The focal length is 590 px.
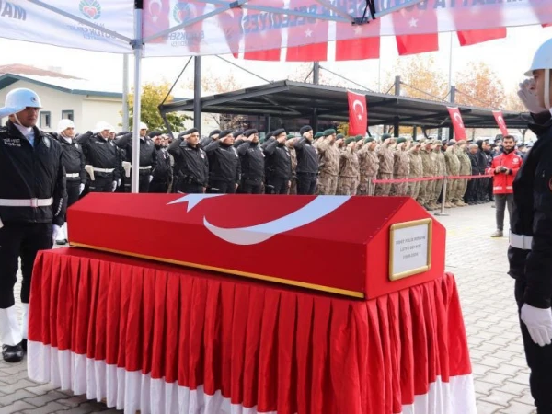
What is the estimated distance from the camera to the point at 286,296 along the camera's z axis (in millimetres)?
2712

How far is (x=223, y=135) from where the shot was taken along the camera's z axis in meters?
12.6

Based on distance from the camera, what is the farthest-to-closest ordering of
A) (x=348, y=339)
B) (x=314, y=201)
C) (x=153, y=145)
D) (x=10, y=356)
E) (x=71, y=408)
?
(x=153, y=145) > (x=10, y=356) > (x=71, y=408) > (x=314, y=201) > (x=348, y=339)

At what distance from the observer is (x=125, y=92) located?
1857cm

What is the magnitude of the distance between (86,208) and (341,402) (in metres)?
2.19

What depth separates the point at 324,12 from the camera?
5234mm

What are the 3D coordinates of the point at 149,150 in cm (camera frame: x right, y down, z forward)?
(-252, -113, 1180)

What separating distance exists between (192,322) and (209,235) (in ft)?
1.49

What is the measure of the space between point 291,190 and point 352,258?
41.1 feet

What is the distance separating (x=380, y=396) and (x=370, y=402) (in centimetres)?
5

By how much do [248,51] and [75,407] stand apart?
378 cm

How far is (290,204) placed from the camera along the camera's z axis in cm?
297

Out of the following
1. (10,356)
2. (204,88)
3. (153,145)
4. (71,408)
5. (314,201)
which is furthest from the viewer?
(204,88)

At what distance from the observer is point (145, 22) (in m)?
5.58

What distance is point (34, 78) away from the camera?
3568 cm

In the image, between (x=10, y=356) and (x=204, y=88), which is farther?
(x=204, y=88)

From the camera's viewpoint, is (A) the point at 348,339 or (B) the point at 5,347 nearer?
(A) the point at 348,339

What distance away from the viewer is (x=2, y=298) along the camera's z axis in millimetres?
4367

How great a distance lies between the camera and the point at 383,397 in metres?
2.56

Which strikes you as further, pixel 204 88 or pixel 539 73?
pixel 204 88

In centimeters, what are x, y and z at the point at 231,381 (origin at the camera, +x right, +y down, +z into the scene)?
(-22, 86, 292)

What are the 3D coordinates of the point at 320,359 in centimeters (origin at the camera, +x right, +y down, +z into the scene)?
(19, 66, 256)

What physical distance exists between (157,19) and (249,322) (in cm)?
370
